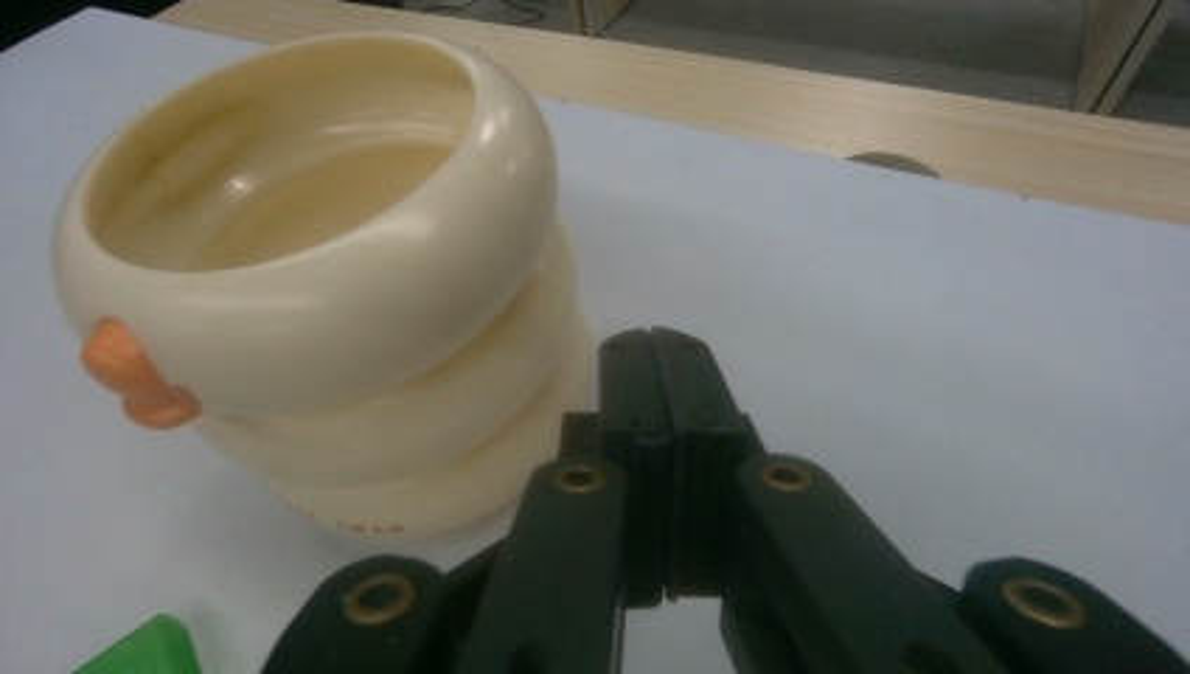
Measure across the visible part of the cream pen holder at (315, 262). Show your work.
Physical size ≈ 12.5 cm
Edge pixels: (273, 52), (365, 532)
Size in the image = √((365 − 273)² + (532 − 52)²) = 489 px
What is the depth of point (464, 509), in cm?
16.2
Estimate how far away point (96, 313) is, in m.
0.102
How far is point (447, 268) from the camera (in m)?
0.109
